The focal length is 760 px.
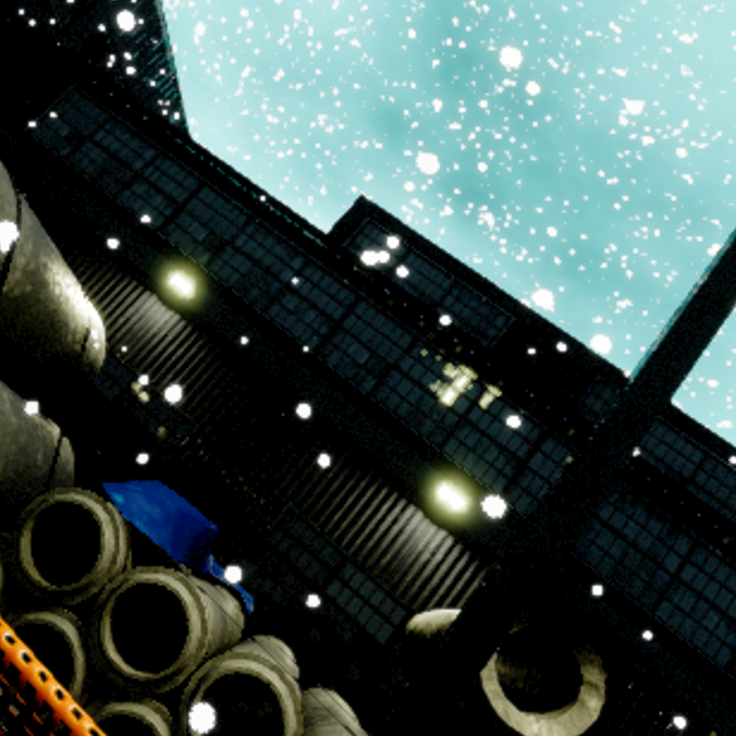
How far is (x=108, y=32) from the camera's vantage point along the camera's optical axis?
2473 centimetres

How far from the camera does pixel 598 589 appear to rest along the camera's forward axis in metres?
9.03

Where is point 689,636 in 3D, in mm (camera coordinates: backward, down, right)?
(-13172, 3952, 4612)

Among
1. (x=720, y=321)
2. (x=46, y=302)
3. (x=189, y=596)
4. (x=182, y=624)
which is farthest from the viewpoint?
(x=182, y=624)

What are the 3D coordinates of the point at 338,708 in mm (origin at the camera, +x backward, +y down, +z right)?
(-9730, 4042, -485)

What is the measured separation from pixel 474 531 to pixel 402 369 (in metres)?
2.91

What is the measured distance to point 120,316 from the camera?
44.4 ft

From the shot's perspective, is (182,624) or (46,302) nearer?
(46,302)

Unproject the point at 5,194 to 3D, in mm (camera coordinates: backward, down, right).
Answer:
(-7233, -1796, -3763)

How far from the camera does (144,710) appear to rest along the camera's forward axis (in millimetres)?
6607

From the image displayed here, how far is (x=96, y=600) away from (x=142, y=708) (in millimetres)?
1193

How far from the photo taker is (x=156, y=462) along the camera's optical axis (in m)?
13.0

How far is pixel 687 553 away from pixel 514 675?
5.09 meters

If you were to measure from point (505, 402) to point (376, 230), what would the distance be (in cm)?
598

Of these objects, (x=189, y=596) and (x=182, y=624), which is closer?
(x=189, y=596)

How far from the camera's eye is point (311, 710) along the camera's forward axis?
9408mm

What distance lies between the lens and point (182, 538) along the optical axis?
26.8 feet

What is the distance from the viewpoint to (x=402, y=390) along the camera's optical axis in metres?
13.8

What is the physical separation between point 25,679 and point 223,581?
7009 millimetres

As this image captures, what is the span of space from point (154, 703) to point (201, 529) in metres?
2.11

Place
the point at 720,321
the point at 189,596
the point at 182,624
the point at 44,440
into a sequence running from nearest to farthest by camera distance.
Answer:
1. the point at 720,321
2. the point at 189,596
3. the point at 44,440
4. the point at 182,624

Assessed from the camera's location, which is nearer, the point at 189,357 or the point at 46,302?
the point at 46,302

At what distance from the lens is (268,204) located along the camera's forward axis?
565 inches
